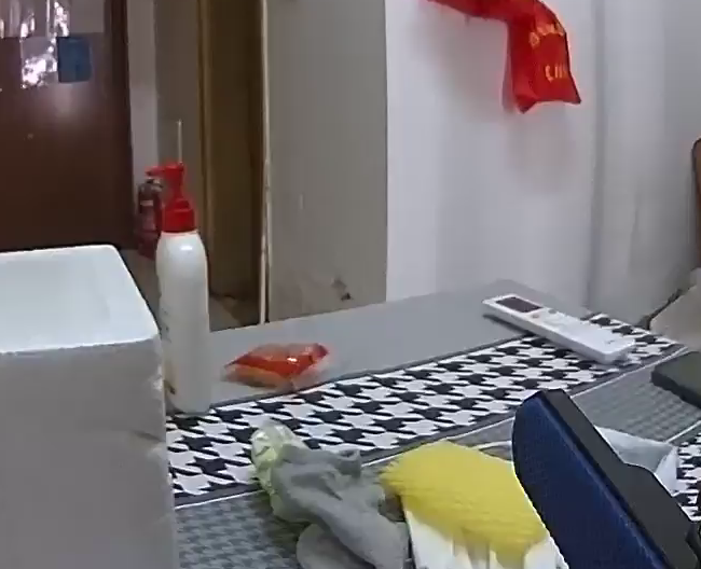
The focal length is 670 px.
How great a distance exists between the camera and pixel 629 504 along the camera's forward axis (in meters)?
0.086

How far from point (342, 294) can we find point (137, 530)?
1.655 metres

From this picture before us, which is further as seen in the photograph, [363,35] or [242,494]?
[363,35]

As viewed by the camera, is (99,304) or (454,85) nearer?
(99,304)

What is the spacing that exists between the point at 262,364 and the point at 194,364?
81 mm

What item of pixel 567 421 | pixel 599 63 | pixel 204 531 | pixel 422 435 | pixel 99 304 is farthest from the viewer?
pixel 599 63

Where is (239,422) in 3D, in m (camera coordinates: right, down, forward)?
(-0.085, 0.111, 0.516)

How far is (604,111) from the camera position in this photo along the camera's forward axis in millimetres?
1917

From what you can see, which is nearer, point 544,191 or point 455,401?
point 455,401

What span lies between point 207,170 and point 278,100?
3.012ft

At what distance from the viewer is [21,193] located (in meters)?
3.541

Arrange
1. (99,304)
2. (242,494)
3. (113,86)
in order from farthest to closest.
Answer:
1. (113,86)
2. (242,494)
3. (99,304)

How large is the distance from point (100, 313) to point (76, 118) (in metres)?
3.744

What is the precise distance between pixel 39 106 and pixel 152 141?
0.731 m

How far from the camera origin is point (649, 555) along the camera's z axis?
3.07 inches

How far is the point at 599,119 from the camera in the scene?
6.270 ft

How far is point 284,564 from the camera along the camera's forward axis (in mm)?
355

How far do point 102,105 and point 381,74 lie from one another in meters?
2.635

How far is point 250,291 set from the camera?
3065 millimetres

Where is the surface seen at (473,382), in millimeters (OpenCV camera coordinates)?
(112, 88, 587)

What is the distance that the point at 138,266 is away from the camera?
11.763 ft

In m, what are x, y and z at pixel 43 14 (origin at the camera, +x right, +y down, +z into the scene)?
(-1.754, -1.554, 3.319)

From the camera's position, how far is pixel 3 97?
10.973 ft
